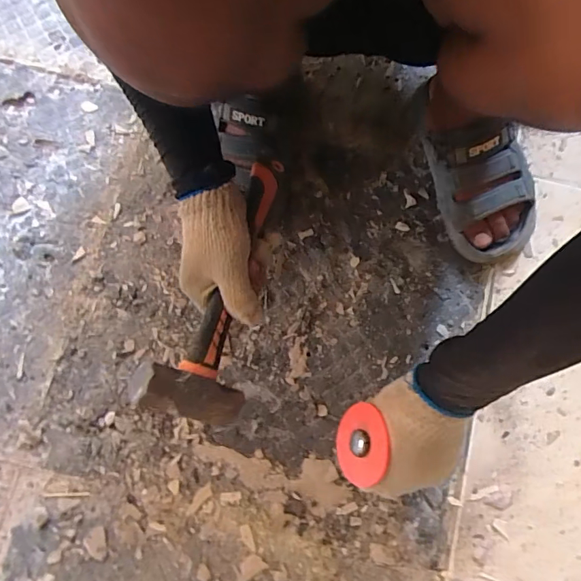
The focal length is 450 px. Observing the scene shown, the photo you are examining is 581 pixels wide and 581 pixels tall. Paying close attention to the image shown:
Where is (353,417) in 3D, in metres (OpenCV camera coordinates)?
(0.065, 0.130, 0.467)

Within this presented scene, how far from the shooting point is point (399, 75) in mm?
632

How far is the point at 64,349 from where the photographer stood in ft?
1.93

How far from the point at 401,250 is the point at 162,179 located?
13.23 inches

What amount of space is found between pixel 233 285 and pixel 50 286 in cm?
31.9

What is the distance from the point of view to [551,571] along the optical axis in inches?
19.47

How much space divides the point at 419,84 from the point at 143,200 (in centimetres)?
41.5

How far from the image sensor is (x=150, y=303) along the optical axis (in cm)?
59.0

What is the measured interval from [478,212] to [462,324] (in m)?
0.14

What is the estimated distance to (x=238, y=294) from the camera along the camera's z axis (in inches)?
16.68

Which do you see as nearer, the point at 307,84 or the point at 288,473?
the point at 288,473

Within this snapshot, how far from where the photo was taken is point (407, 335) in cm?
56.3

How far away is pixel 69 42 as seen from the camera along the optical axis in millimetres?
677

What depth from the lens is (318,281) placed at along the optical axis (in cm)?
58.2

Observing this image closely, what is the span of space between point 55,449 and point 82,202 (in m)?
0.32

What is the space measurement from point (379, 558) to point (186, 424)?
0.887ft

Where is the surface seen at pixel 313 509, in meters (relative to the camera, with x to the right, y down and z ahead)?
(0.028, 0.252, 0.530)

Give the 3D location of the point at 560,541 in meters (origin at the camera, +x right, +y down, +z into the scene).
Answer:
(0.302, 0.279, 0.500)

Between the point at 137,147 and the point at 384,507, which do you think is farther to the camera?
the point at 137,147

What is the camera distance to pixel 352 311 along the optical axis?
0.57 meters

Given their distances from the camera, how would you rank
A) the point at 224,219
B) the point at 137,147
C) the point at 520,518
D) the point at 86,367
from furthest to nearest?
the point at 137,147 > the point at 86,367 > the point at 520,518 > the point at 224,219

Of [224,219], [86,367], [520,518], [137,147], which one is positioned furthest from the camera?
[137,147]

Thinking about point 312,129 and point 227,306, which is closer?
point 227,306
